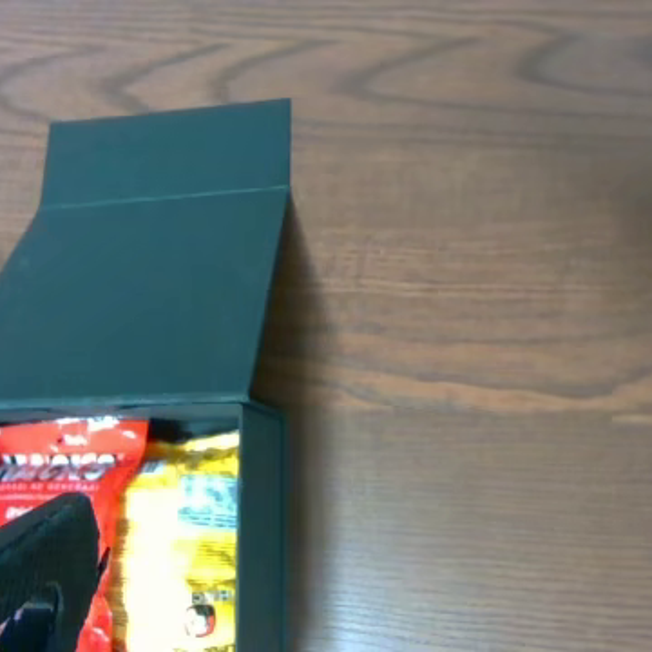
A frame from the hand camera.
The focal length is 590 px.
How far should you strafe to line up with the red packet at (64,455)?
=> It's 198 mm to the left.
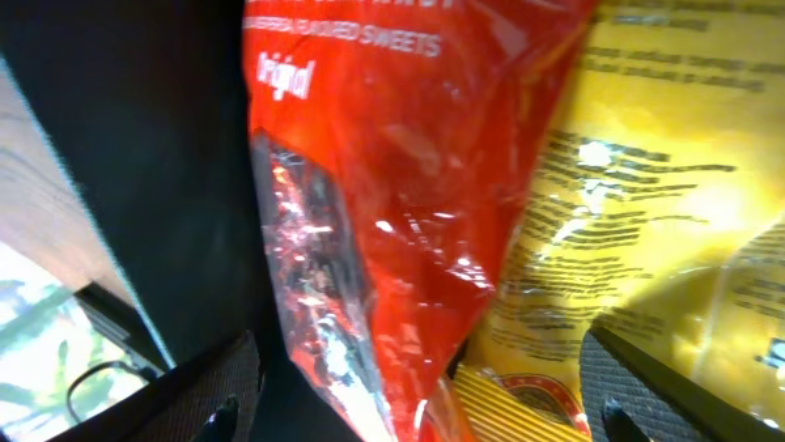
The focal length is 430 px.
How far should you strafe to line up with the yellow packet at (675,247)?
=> It's 46 mm to the right.
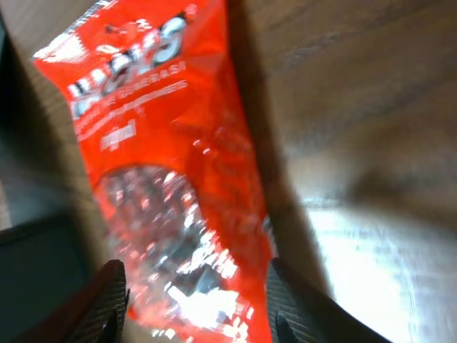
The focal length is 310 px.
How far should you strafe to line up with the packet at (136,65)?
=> It's 24 mm to the left.
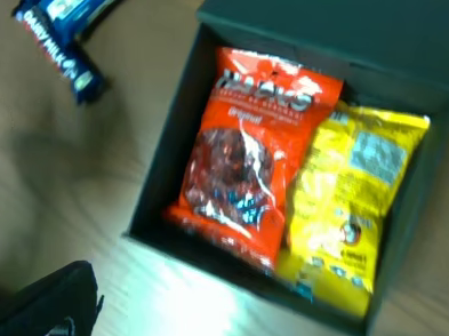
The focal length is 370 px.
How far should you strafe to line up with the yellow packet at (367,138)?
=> It's 75 mm to the right.
